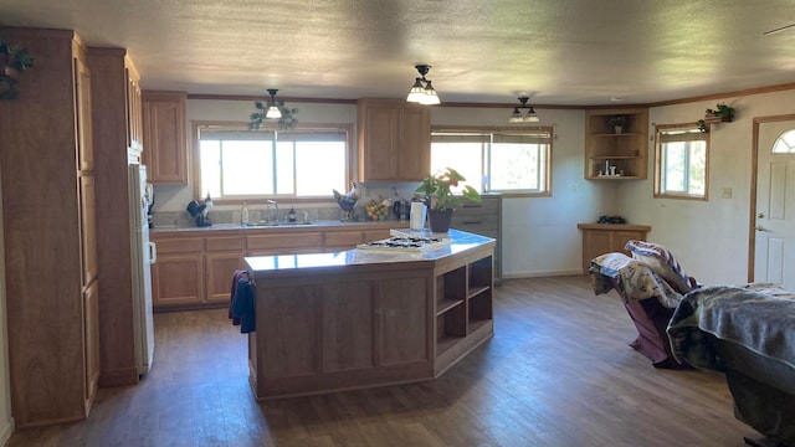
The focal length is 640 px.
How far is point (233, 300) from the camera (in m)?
4.137
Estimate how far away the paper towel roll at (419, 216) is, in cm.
574.6
